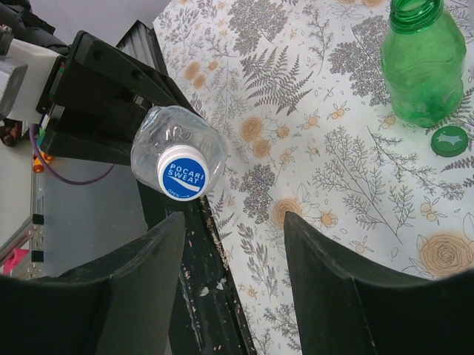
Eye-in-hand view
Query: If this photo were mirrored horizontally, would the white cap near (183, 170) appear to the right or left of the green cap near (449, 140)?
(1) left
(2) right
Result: 2
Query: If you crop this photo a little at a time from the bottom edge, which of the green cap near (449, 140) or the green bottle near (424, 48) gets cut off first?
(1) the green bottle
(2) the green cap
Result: 2
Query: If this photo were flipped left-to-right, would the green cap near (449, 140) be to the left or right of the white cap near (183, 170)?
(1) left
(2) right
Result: 1
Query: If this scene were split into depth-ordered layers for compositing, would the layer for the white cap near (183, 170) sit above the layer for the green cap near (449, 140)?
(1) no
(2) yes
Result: 2
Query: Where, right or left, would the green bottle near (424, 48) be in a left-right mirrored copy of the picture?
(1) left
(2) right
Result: 1
